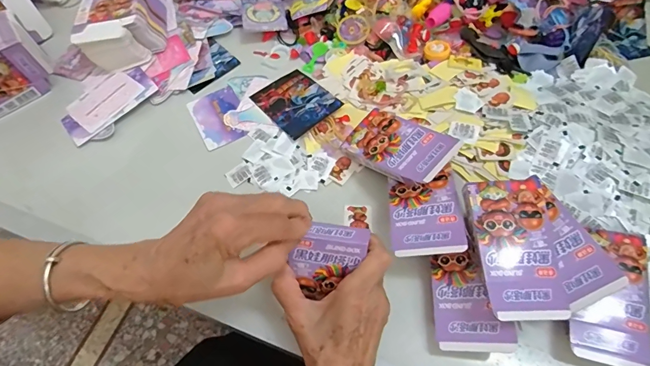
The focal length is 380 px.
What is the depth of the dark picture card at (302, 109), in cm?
49.0
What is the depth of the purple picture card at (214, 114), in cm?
49.0
